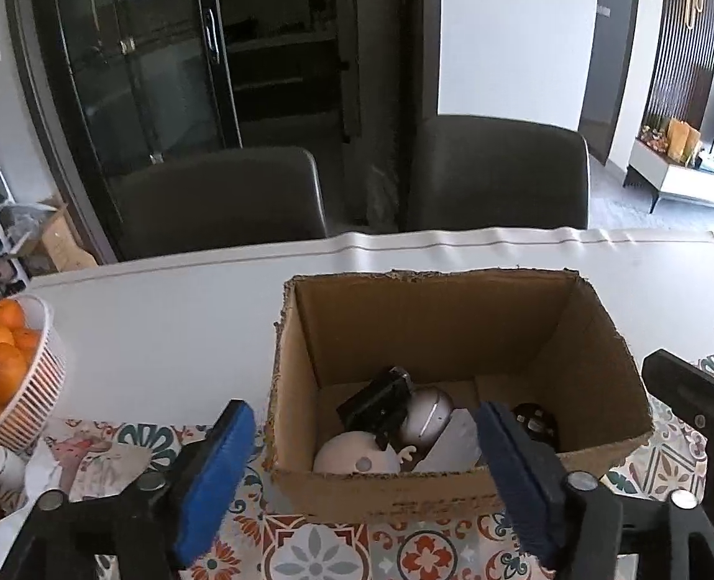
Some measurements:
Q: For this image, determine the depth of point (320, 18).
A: around 104.0 inches
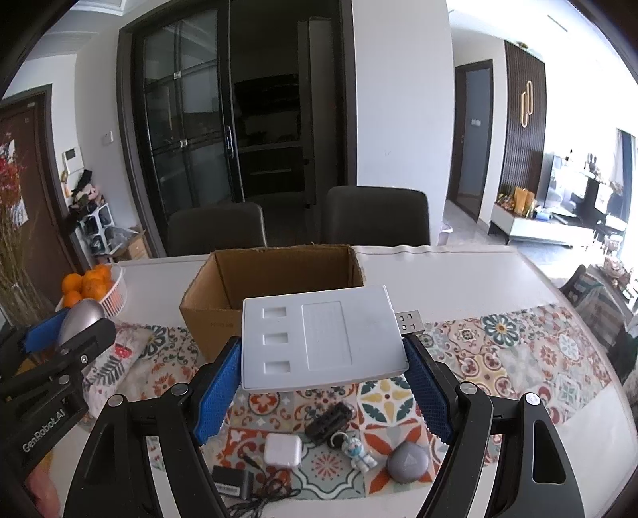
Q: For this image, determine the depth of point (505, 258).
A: around 24.1 inches
